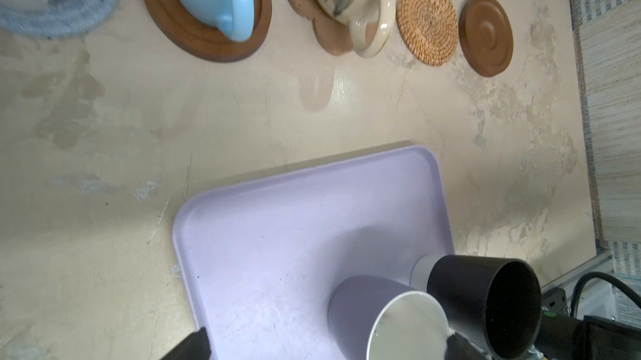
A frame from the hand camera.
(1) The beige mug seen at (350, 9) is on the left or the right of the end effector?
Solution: Right.
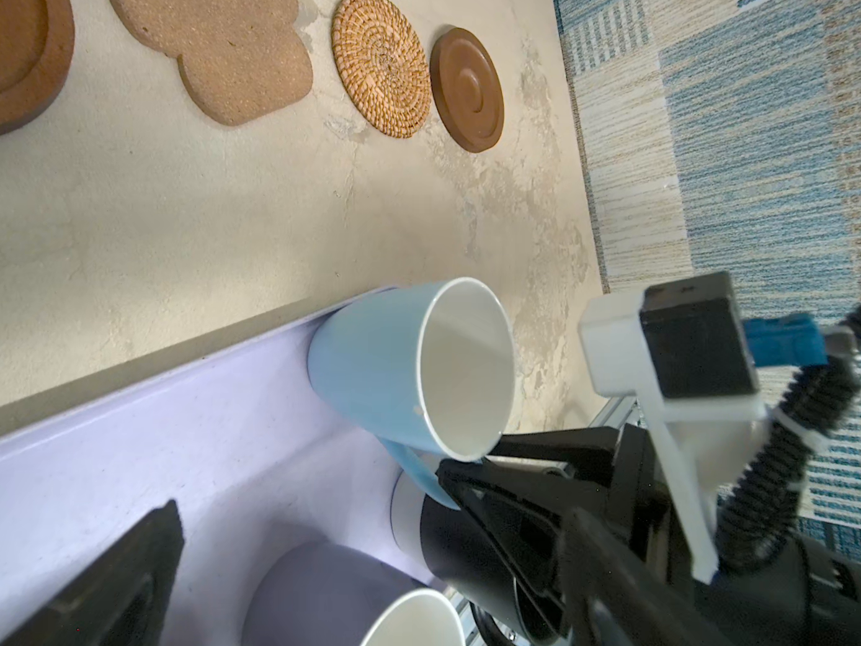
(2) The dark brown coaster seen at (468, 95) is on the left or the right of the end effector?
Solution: Right.
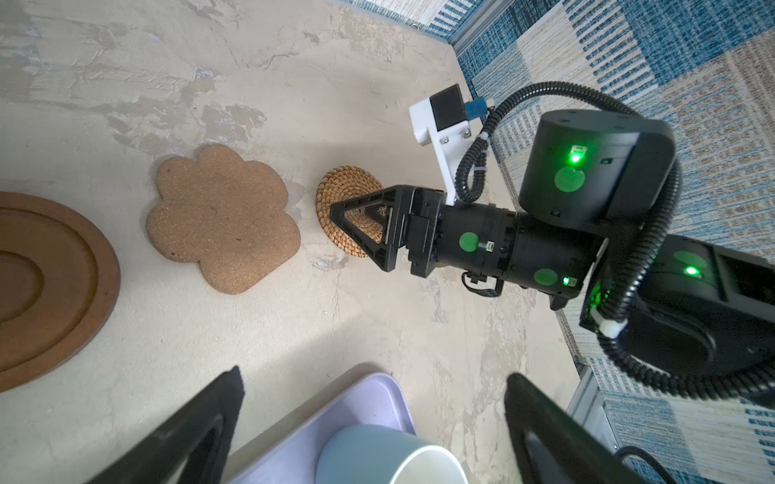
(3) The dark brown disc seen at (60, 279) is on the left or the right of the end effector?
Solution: Left.
